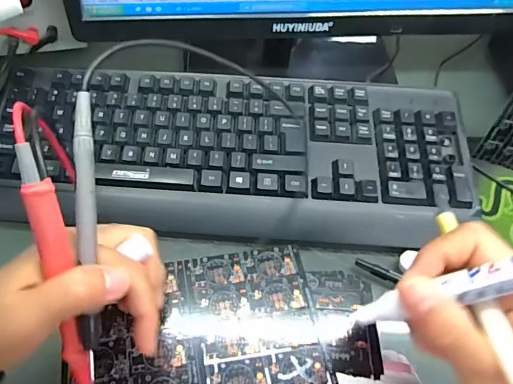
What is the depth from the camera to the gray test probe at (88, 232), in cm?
22.5
